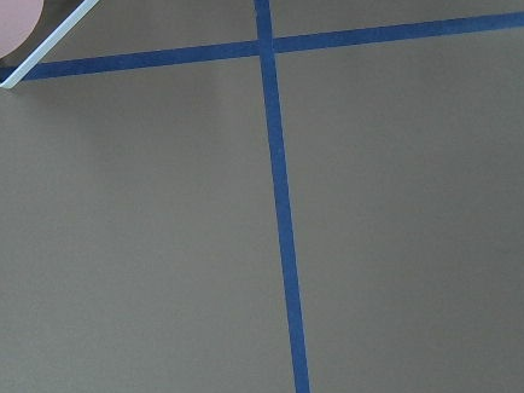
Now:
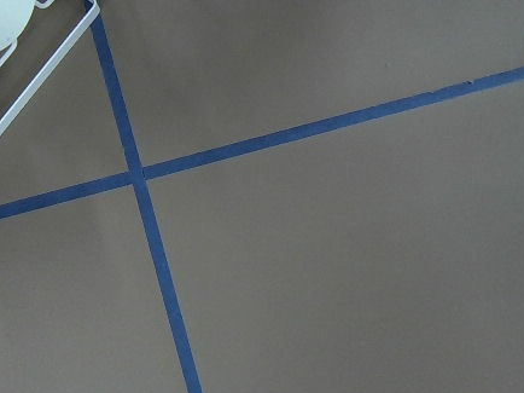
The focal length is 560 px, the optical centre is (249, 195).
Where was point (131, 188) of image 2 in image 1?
[257, 59]
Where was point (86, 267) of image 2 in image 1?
[196, 139]
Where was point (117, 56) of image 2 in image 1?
out of view
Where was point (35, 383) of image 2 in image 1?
[127, 251]
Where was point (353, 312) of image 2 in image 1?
[474, 236]
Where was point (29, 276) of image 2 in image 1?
[135, 138]
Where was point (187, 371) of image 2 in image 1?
[286, 267]
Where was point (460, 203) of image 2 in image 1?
out of view
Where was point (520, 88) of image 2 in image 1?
out of view
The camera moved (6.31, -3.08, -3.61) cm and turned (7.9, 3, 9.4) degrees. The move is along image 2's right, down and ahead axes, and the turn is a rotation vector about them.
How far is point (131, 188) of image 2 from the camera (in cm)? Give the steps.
In image 1: (257, 59)
Lens distortion: small
Corrected for the turn = (257, 59) rotated by (-7.9, -3, -9.4) degrees = (212, 141)
Parallax in x = 212 - 131 = 81 px
Pixels from centre = 212 - 249 = -37 px
Depth = (focal length * move right - pixels from centre * move ahead) / parallax = (560 * 6.31 - (-37) * (-3.61)) / 81 = (3533.6 - 133.57) / 81 = 3400.03 / 81 = 42.0 cm
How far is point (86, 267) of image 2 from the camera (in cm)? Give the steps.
In image 1: (196, 139)
Lens distortion: small
Corrected for the turn = (196, 139) rotated by (-7.9, -3, -9.4) degrees = (164, 228)
Parallax in x = 164 - 86 = 78 px
Pixels from centre = 164 - 249 = -85 px
Depth = (focal length * move right - pixels from centre * move ahead) / parallax = (560 * 6.31 - (-85) * (-3.61)) / 78 = (3533.6 - 306.85) / 78 = 3226.75 / 78 = 41.4 cm
